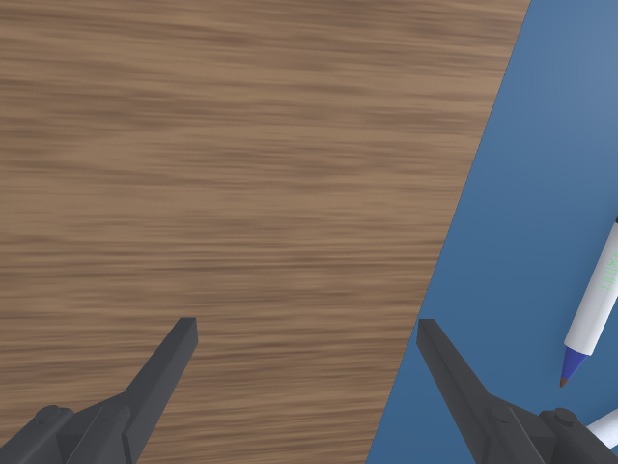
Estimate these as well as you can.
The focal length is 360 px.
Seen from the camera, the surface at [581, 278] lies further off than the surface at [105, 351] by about 2.4 cm.
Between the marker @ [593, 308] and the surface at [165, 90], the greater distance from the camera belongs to the marker @ [593, 308].
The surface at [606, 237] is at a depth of 17.0 cm.
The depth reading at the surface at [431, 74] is 14.2 cm.
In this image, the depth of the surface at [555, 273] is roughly 17.1 cm.
